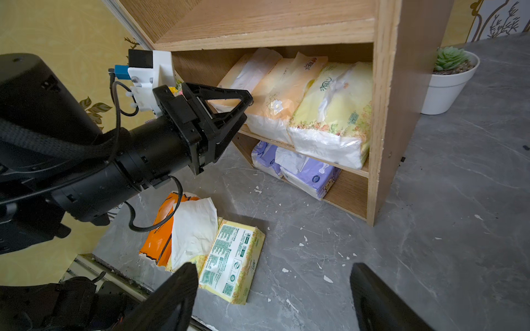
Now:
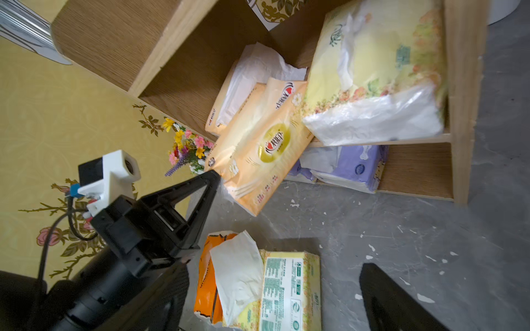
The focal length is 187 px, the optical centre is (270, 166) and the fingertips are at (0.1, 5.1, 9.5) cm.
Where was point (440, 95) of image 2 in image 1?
[364, 148]
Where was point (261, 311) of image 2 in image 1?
[206, 264]
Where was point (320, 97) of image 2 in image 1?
[303, 119]
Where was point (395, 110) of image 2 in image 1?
[340, 146]
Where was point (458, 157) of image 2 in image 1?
[371, 189]
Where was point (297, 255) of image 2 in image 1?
[249, 228]
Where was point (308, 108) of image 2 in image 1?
[293, 122]
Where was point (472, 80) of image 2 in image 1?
[379, 148]
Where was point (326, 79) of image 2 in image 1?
[311, 109]
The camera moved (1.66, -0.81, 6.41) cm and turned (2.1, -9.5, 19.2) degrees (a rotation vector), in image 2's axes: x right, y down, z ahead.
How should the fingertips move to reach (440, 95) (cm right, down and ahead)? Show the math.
Match in image 1: (364, 148)
Lens distortion: small
Corrected for the turn = (364, 148) rotated by (-2.1, 9.5, -19.2) degrees = (394, 115)
Parallax in x = 394 - 440 = -46 px
Pixels from centre = 394 - 270 = 124 px
Depth = (focal length * move right - pixels from centre * move ahead) / parallax = (187 * 1.66 - 124 * 6.41) / (-46) = (310.42 - 794.84) / (-46) = -484.42 / (-46) = 10.5 cm
Right of the camera: about 9.6 cm
Down from the camera: about -3.8 cm
Offset = (right, down, depth) - fingertips = (9.6, -3.8, 10.5) - (0.1, 5.1, 9.5) = (9.5, -8.9, 1.0) cm
Would the fingertips close on that exact spot? no
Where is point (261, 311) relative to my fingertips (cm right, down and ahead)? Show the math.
Match in image 1: (206, 264)
Lens distortion: small
Corrected for the turn = (206, 264) rotated by (-2.1, 9.5, -19.2) degrees = (274, 281)
Parallax in y = 281 - 311 = -30 px
Pixels from centre = 281 - 166 = 115 px
Depth = (focal length * move down - pixels from centre * move ahead) / parallax = (187 * (-0.81) - 115 * 6.41) / (-30) = (-151.47 - 737.15) / (-30) = -888.62 / (-30) = 29.6 cm
Right of the camera: about -1.5 cm
Down from the camera: about 21.6 cm
Offset = (right, down, depth) - fingertips = (-1.5, 21.6, 29.6) - (0.1, 5.1, 9.5) = (-1.6, 16.5, 20.1) cm
Would the fingertips close on that exact spot? no
